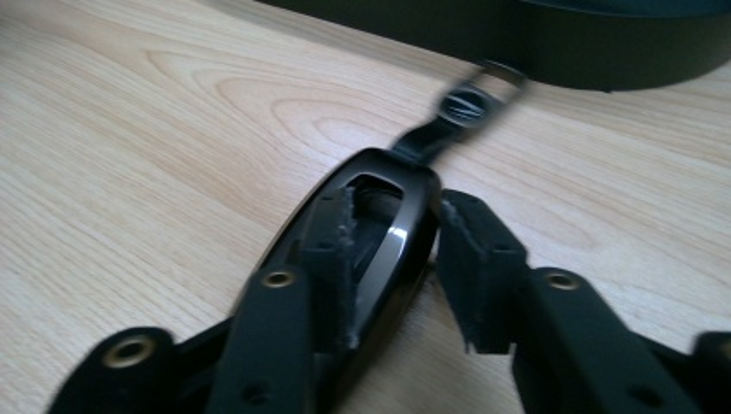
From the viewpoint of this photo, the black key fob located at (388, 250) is 88 millimetres away.
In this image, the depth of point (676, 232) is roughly 113 millimetres.
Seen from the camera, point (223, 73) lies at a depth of 162 millimetres.
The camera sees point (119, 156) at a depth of 143 millimetres.
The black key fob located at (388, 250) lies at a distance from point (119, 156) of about 118 millimetres.
